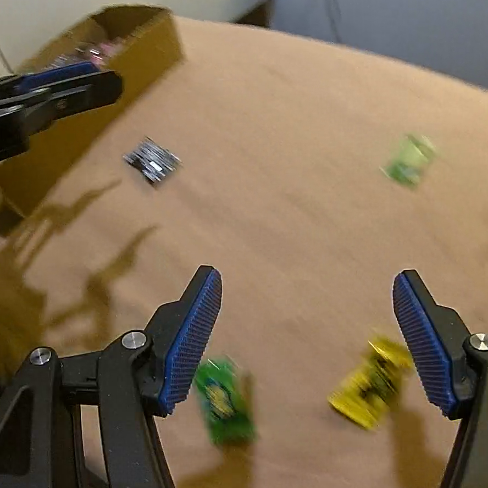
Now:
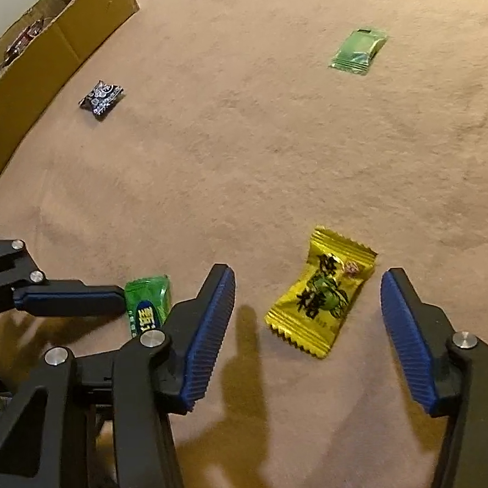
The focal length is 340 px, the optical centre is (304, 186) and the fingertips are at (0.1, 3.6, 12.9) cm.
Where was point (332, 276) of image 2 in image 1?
[385, 371]
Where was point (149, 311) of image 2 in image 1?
[223, 392]
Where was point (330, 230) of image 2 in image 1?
[385, 337]
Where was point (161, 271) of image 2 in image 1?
[231, 356]
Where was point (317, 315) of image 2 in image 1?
[371, 400]
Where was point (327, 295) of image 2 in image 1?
[381, 386]
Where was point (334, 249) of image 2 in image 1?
[388, 352]
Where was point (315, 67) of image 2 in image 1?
[370, 173]
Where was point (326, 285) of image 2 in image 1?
[380, 378]
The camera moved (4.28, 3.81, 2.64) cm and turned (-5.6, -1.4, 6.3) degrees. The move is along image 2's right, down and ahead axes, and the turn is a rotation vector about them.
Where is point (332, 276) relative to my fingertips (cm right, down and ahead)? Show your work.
Same point in image 1: (385, 371)
Lens distortion: too large to triangulate
Depth ≈ 12.7 cm
Right of the camera = (x - centre x) × depth / focal length = (332 - 304) × 12.7 / 340 = 1.0 cm
Down from the camera = (y - centre y) × depth / focal length = (276 - 186) × 12.7 / 340 = 3.4 cm
Offset = (right, down, depth) - fingertips = (1.0, 3.4, 12.7) - (0.1, 3.6, 12.9) = (0.9, -0.2, -0.2) cm
Between the fingers? yes
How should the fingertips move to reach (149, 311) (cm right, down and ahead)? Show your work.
Same point in image 1: (223, 392)
Lens distortion: too large to triangulate
Depth ≈ 13.2 cm
Right of the camera ≈ -6.9 cm
Down from the camera ≈ 5.6 cm
Offset = (right, down, depth) - fingertips = (-6.9, 5.6, 13.2) - (0.1, 3.6, 12.9) = (-7.0, 2.0, 0.3) cm
Between the fingers? no
